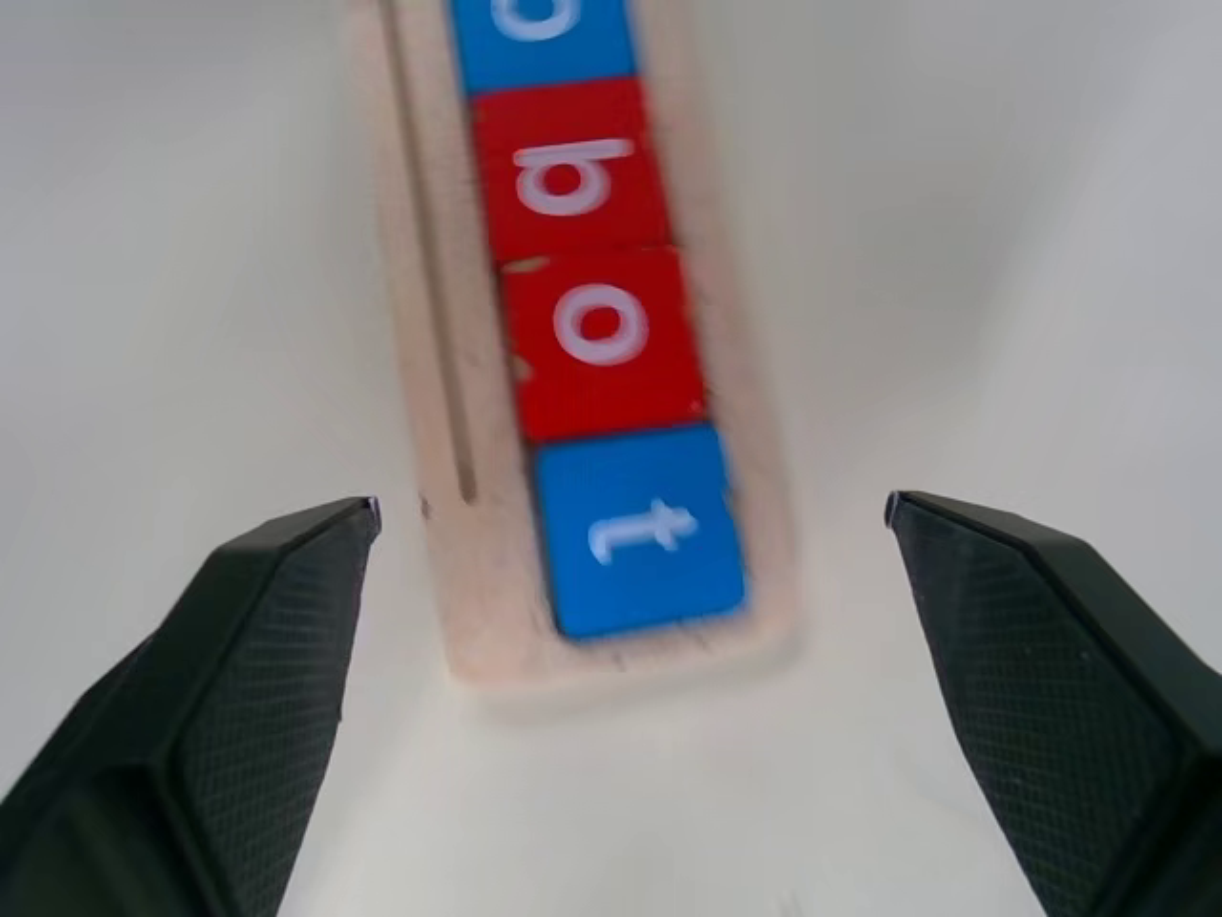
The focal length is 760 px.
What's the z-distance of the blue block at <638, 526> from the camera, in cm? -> 12 cm
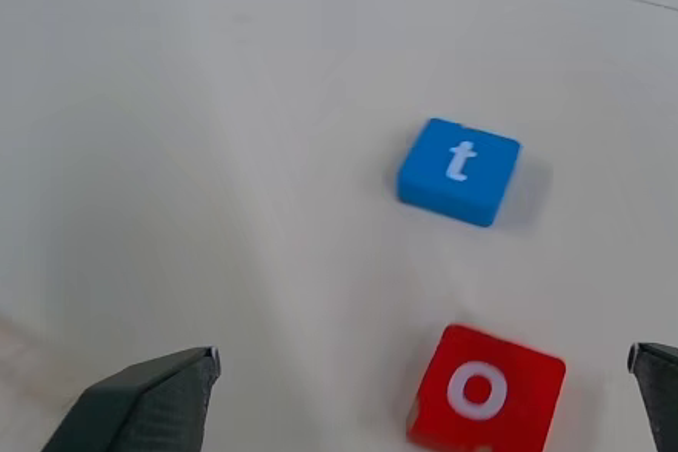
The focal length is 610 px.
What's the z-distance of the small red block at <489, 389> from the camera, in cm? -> 14 cm
